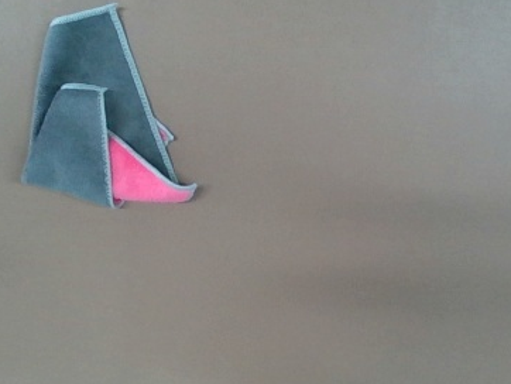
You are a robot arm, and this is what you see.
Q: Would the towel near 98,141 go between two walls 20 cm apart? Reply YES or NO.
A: YES
